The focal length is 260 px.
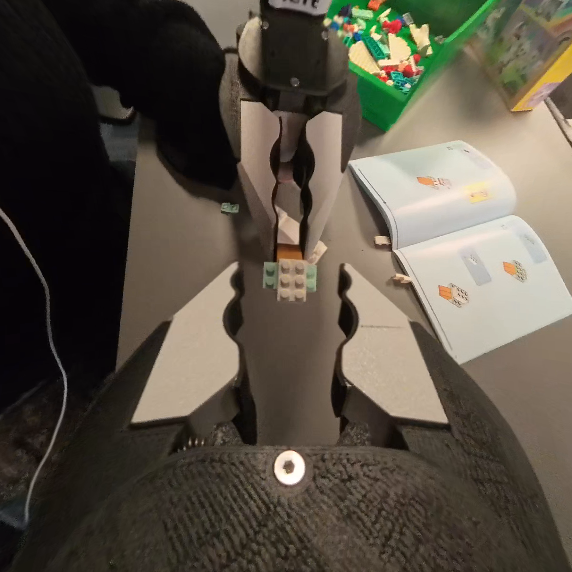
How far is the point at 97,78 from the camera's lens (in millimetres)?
291

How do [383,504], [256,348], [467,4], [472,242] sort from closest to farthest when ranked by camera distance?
[383,504] < [256,348] < [472,242] < [467,4]

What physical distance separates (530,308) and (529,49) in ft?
1.171

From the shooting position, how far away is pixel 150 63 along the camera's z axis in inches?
10.06

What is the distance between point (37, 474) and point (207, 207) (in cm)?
31.0

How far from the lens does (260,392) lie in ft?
0.699

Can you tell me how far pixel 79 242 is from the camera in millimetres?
256

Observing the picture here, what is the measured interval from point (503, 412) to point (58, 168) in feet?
1.418

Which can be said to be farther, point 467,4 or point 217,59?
point 467,4

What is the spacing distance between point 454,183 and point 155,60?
0.335 metres

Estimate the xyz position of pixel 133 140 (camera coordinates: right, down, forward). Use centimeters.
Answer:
(-68.6, -65.4, 119.1)

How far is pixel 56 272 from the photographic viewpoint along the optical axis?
0.787 ft

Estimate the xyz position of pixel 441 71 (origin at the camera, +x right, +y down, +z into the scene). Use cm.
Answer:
(23.2, -31.9, 38.2)

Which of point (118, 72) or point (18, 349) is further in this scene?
point (118, 72)

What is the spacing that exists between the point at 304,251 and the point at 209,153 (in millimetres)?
183

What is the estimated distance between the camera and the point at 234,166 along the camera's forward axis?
27.9 centimetres

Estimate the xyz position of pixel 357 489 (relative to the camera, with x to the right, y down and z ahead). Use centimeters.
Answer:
(1.3, 3.7, 4.6)

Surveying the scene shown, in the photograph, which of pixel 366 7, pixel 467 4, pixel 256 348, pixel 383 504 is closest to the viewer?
pixel 383 504

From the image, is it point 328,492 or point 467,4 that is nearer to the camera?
point 328,492

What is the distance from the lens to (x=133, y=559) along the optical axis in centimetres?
4.0

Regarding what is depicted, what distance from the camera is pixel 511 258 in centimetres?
27.7

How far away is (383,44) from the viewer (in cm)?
38.5

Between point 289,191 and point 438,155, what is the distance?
0.650 ft
